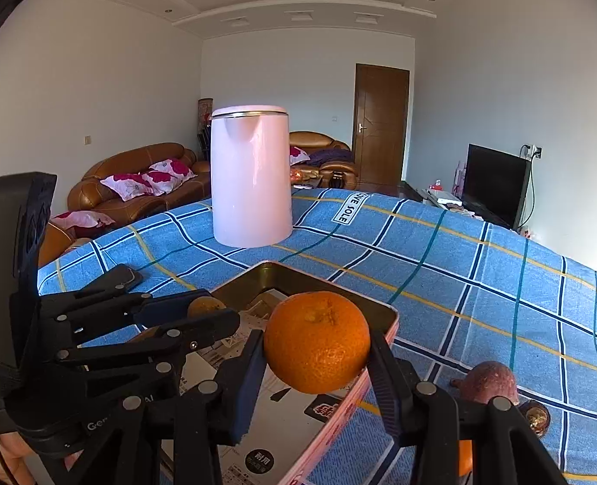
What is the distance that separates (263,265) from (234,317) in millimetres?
115

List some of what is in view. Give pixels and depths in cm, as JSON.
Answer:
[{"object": "orange", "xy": [316, 342], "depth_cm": 9.1}]

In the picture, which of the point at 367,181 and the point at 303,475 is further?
the point at 367,181

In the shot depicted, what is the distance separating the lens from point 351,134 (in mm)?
3999

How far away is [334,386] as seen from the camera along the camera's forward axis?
9.0 cm

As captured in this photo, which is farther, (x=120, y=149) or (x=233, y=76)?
(x=233, y=76)

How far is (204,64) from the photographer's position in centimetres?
361.9

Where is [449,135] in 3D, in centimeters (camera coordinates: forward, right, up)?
(241.4, 163.0, 122.4)

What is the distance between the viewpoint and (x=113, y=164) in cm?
205.7

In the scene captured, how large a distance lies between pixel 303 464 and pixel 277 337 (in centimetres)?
7.3

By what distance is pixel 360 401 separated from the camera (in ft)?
0.550

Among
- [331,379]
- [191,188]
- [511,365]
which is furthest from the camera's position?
[191,188]

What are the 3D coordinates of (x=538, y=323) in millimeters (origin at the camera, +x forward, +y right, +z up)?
(222, 305, -95)

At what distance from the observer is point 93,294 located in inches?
5.53

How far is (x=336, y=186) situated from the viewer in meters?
3.225

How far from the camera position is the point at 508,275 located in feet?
0.951

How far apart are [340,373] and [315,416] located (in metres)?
0.100

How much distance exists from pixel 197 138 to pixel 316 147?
201.6cm
